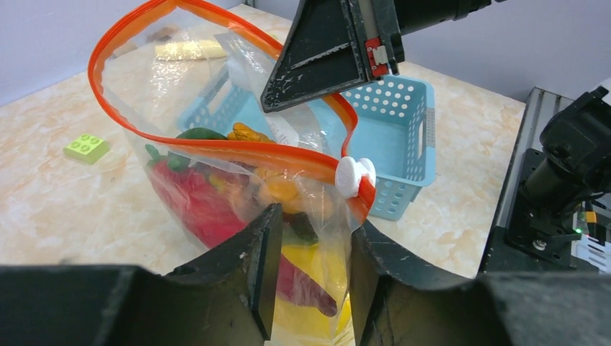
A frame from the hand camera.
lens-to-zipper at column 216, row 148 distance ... 5.7in
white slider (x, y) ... column 354, row 175
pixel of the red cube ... Not visible
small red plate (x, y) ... Not visible
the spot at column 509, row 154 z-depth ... 19.2in
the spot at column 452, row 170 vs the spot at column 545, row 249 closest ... The spot at column 545, row 249
